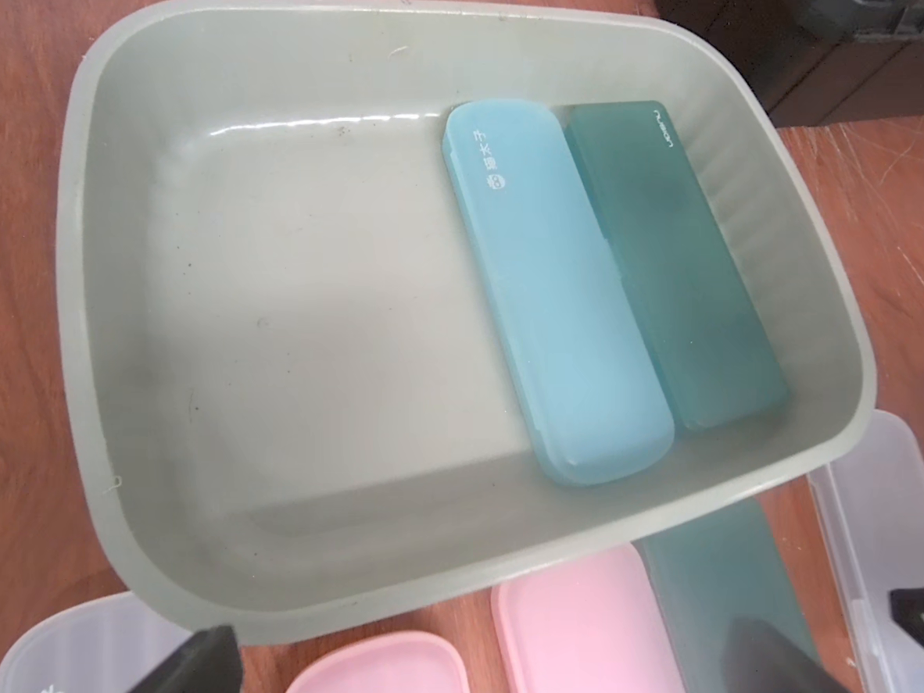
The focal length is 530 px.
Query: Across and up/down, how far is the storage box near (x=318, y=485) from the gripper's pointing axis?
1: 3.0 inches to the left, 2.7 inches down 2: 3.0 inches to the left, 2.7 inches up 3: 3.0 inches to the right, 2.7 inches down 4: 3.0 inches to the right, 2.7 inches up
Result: 1
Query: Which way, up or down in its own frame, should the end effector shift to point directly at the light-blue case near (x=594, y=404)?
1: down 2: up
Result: 1
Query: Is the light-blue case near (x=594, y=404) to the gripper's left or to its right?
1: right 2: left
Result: 1
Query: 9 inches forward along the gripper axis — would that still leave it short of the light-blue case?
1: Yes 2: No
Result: 2
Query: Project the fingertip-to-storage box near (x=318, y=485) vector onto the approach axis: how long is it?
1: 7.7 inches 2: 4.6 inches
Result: 2
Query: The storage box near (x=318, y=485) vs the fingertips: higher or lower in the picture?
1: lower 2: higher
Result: 2
